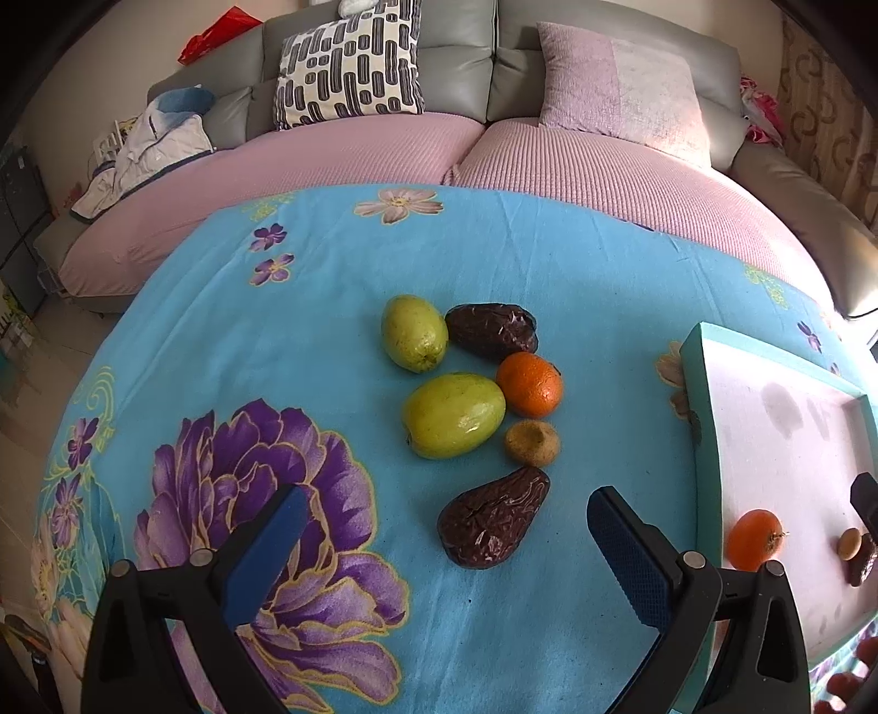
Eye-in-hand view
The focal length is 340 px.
Prompt: Is the firm round orange near column 532, row 383 nearer to the camera than the floral turquoise cloth near column 245, row 375, or the other way round?
Response: The firm round orange.

Prompt: Does a 7cm opening suffice to grasp the firm round orange near column 532, row 383 across its width? Reply YES or NO.
Response: YES.

Prompt: What is the distance between the floral turquoise cloth near column 245, row 375 and the firm round orange near column 532, row 383, measured point to point?
Response: Approx. 17.5cm.

